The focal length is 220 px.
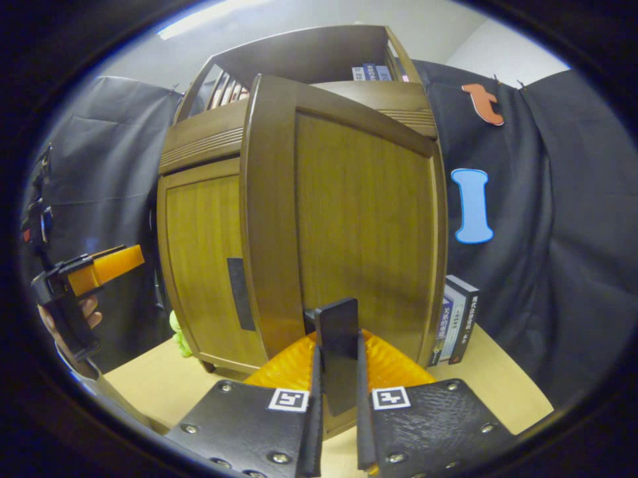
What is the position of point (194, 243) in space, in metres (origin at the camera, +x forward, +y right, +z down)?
(0.369, -0.246, 0.009)

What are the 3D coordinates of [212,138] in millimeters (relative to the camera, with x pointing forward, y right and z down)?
(337, -214, -222)

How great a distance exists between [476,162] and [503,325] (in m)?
0.821

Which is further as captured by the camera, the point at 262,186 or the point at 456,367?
the point at 456,367

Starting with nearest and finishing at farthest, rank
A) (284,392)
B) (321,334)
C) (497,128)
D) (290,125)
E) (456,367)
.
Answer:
(284,392)
(321,334)
(290,125)
(456,367)
(497,128)

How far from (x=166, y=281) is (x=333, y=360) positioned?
1.519 feet

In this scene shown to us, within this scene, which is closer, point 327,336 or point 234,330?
point 327,336

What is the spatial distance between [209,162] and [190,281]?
27.3cm

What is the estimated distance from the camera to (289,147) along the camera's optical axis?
0.150 meters

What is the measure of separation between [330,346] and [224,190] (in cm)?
33.5

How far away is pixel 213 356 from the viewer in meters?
0.411

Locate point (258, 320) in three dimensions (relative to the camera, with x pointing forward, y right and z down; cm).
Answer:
(14.2, -4.6, 6.8)

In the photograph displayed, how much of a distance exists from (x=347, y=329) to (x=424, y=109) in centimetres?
37.9

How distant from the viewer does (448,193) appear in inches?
24.99

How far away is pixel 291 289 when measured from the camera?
0.157 m

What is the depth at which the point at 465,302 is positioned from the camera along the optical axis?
0.410 meters

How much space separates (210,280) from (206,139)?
1.029 feet

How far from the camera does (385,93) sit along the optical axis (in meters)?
0.278

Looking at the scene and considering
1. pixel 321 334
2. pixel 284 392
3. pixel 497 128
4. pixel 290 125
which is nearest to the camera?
pixel 284 392

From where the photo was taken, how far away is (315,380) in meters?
0.083

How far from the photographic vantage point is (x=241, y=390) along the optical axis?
0.065 meters

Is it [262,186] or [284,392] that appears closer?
[284,392]

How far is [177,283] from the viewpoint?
15.55 inches
